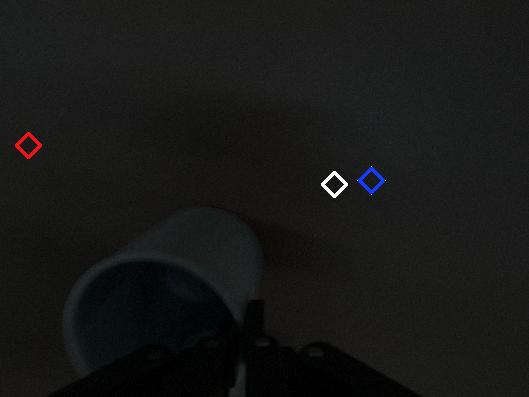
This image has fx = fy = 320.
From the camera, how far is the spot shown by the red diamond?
8.7 inches
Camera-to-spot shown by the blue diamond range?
7.9 inches
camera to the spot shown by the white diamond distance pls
8.1 inches
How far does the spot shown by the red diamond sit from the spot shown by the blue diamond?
9.2 inches
